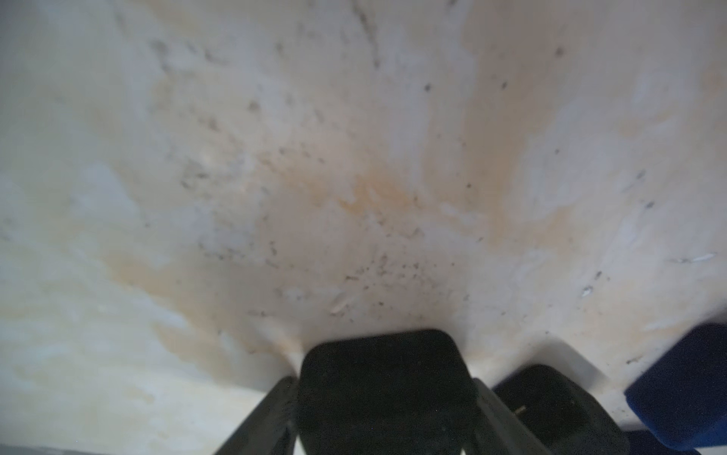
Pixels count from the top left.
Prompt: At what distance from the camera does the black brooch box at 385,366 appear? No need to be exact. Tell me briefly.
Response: Roughly 0.08 m from the viewpoint.

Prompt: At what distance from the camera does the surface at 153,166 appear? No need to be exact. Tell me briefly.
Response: Roughly 0.05 m from the viewpoint.

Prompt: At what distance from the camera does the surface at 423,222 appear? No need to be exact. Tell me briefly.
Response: Roughly 0.07 m from the viewpoint.

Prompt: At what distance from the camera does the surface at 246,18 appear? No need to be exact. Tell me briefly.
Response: Roughly 0.04 m from the viewpoint.

